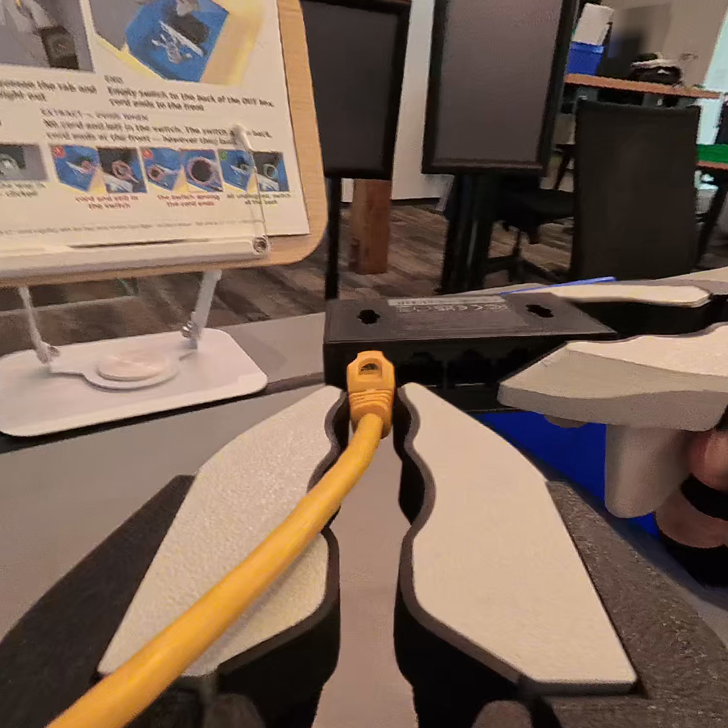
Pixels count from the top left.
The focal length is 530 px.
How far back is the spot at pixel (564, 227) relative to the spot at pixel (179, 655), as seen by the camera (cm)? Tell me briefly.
508.8 cm.
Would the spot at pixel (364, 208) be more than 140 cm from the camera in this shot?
Yep
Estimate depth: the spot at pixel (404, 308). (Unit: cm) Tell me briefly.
About 16.0 cm.
